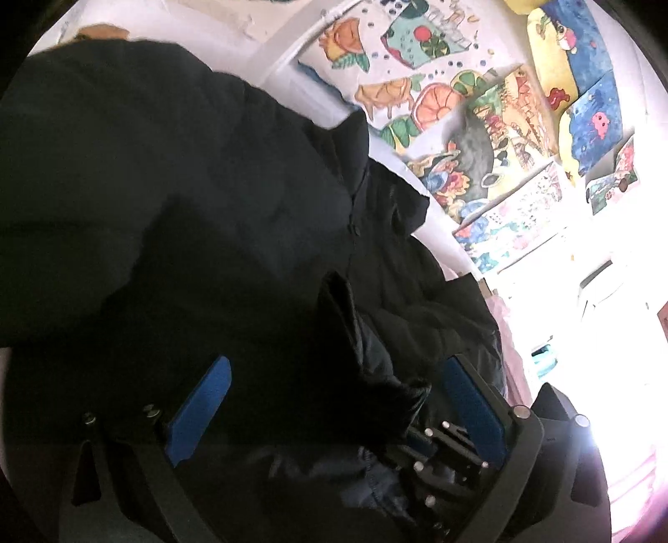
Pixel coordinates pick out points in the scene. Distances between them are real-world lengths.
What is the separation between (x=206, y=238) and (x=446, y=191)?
516 mm

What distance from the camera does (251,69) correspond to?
0.911ft

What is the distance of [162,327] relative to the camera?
0.381ft

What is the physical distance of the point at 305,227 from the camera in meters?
0.24

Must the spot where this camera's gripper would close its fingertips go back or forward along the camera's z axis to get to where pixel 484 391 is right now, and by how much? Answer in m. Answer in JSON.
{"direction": "back", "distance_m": 0.055}

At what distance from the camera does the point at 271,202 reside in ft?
0.67

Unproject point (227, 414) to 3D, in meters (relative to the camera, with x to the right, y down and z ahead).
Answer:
(-0.065, 0.080, 0.130)

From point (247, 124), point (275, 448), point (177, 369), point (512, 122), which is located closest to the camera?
point (177, 369)

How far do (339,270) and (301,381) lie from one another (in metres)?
0.13

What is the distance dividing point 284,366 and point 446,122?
468 mm

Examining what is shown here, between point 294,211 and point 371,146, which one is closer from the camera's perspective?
point 294,211

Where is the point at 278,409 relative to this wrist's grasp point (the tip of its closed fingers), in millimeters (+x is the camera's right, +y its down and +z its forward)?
(-39, 52, 26)

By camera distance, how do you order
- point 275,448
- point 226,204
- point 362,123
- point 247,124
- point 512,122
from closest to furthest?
1. point 275,448
2. point 226,204
3. point 247,124
4. point 362,123
5. point 512,122

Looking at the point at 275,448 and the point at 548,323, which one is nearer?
the point at 275,448

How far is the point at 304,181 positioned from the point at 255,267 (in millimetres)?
119

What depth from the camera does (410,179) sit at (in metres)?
0.48

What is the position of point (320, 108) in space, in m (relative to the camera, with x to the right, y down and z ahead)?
(-0.025, -0.286, 0.351)

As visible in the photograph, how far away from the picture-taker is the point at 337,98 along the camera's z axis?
1.094ft

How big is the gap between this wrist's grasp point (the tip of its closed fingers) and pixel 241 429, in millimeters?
81

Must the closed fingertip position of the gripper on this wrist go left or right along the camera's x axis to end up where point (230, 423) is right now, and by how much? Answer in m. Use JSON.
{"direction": "left", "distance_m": 0.063}

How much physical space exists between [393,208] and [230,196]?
282 mm

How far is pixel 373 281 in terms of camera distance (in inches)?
12.93

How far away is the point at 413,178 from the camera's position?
1.574 feet

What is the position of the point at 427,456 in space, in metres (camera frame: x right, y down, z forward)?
(0.081, 0.154, 0.178)

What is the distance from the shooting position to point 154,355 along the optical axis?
0.11 m

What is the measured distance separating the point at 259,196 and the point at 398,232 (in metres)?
0.27

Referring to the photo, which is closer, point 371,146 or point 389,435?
point 389,435
